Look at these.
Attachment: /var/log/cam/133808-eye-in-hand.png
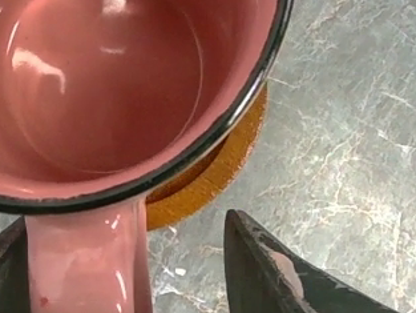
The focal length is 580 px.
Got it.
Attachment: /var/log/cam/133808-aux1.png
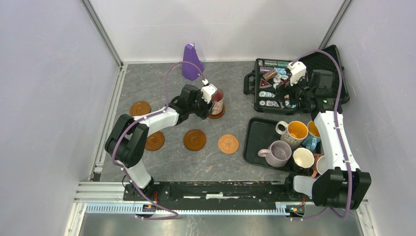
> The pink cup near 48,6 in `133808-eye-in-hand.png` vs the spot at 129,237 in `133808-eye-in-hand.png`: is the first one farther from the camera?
yes
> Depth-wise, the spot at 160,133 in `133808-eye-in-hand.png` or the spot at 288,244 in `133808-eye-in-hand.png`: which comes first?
spot at 160,133 in `133808-eye-in-hand.png`
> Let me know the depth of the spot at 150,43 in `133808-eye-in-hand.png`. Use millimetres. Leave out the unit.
160
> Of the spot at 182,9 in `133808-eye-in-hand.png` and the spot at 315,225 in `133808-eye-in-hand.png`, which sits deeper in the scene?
spot at 315,225 in `133808-eye-in-hand.png`
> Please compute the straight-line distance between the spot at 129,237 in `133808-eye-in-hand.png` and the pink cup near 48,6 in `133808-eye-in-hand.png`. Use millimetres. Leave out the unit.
77
